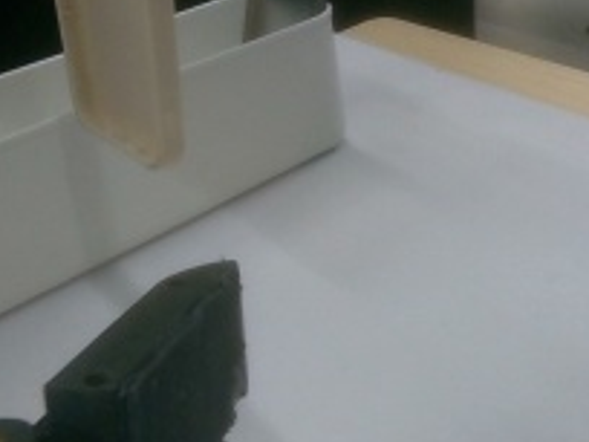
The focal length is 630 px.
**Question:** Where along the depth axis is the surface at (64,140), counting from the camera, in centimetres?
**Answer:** About 35.3 cm

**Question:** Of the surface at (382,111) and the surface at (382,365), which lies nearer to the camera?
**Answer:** The surface at (382,365)

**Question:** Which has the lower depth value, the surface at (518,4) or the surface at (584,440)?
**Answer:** The surface at (584,440)

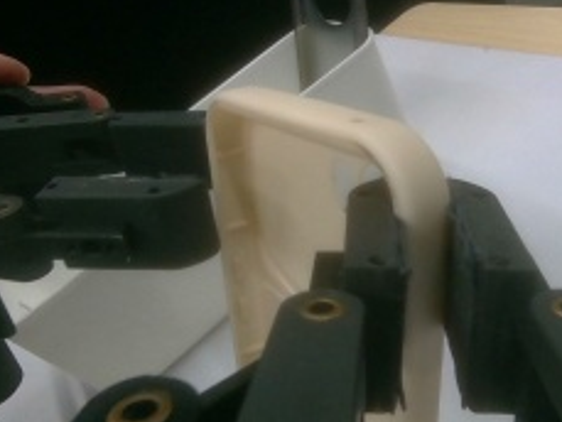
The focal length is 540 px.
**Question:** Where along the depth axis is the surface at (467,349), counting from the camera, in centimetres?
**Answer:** About 7.3 cm

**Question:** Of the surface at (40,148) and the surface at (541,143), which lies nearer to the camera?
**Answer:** The surface at (40,148)

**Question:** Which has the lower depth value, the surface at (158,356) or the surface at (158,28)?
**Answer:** The surface at (158,356)

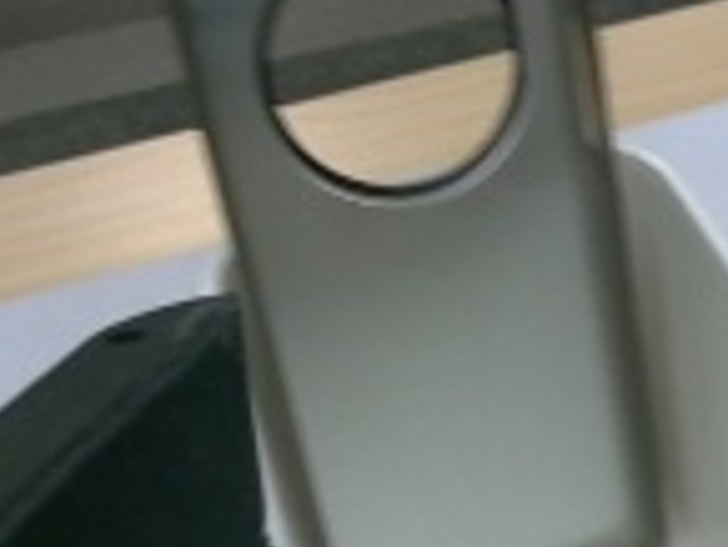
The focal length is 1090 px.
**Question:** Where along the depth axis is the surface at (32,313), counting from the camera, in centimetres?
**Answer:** About 36.2 cm

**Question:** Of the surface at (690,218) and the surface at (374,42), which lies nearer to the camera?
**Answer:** The surface at (690,218)

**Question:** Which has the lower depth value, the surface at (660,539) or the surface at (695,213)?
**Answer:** The surface at (695,213)

